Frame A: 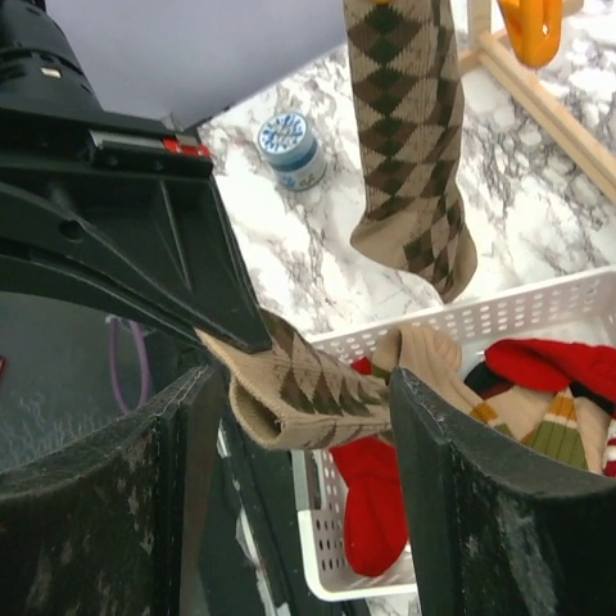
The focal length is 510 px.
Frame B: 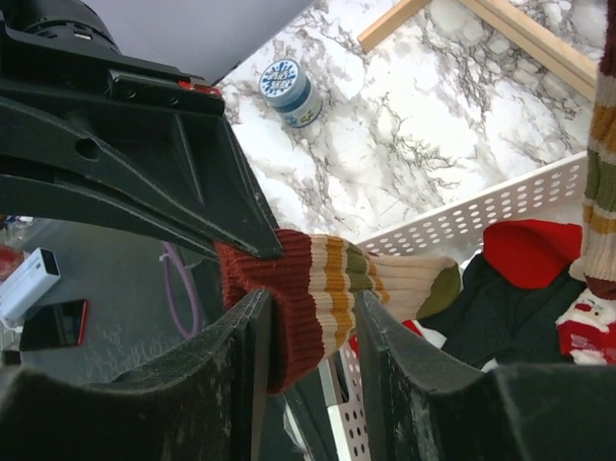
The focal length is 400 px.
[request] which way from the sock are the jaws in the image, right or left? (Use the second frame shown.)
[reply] left
